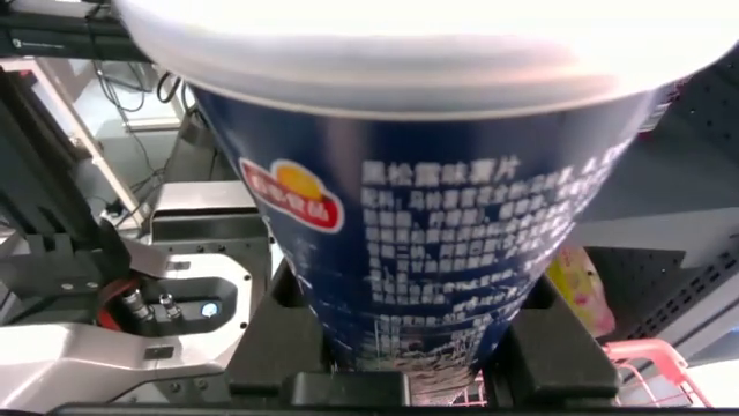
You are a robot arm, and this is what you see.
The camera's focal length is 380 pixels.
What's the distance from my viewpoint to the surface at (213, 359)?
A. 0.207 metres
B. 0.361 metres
B
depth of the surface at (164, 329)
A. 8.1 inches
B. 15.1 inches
B
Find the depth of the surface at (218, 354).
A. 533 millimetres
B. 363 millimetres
B
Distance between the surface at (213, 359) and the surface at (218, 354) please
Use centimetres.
0.7 centimetres.
